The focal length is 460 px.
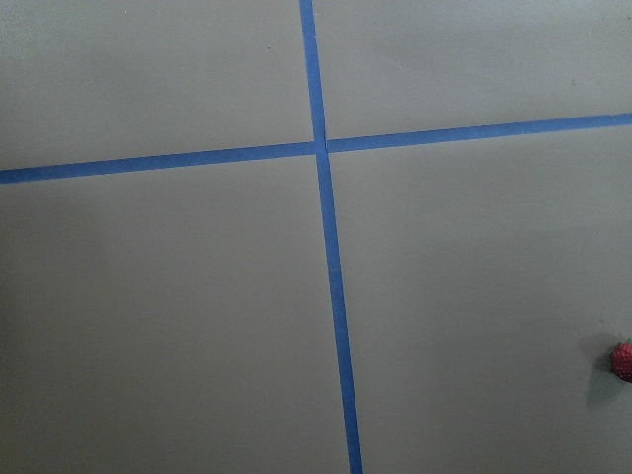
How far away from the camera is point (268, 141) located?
1.124ft

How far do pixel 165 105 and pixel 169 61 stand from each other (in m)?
0.032

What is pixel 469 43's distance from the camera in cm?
35.4

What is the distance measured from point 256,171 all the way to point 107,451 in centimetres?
23.1

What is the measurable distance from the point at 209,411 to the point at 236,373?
0.033m

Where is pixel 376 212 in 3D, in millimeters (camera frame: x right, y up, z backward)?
(46, 20, -347)

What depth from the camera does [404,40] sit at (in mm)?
350

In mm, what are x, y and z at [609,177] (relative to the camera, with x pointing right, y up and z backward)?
(231, 49, -360)

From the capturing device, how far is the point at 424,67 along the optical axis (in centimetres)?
35.1

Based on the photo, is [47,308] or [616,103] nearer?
[47,308]

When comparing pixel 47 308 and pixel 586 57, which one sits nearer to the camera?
pixel 47 308

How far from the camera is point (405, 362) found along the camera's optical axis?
348mm

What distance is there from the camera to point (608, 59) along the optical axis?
36.1 centimetres

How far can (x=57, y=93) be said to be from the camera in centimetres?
33.3

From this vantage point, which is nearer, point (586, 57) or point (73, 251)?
point (73, 251)

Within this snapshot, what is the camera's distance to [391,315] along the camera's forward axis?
0.347 meters

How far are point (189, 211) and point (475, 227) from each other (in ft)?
0.710

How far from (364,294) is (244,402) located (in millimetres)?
119

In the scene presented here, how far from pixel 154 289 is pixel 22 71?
18.5 cm

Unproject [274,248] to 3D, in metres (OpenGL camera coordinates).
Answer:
(-0.032, -0.006, -0.342)

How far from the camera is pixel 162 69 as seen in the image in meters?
0.338
